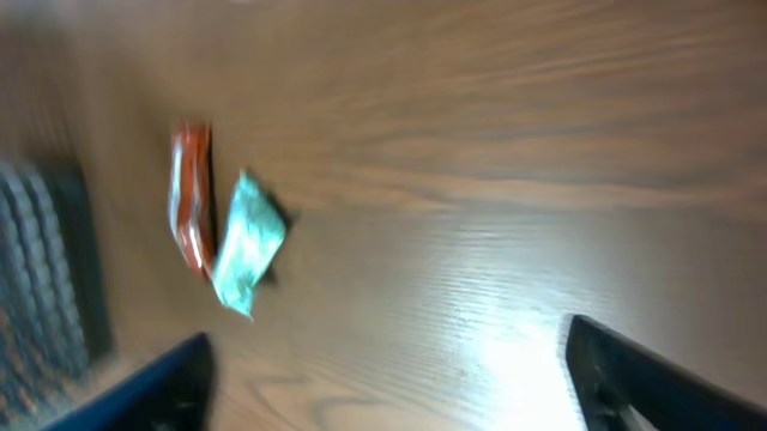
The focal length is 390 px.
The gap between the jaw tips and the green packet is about 0.274 m.
